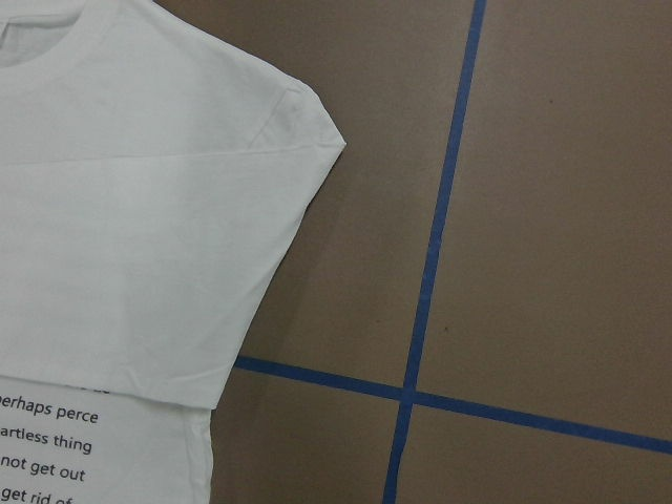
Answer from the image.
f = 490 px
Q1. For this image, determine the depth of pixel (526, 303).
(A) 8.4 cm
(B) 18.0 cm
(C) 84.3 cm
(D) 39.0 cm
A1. (D) 39.0 cm

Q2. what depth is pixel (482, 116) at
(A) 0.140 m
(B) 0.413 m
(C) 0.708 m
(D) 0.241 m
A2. (B) 0.413 m

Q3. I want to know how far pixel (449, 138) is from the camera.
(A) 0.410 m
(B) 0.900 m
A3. (A) 0.410 m

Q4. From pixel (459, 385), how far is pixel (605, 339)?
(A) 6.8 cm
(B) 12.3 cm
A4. (B) 12.3 cm

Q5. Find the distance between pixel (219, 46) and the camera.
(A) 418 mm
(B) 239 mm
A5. (A) 418 mm

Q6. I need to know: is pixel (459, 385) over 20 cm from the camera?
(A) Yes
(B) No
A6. (A) Yes

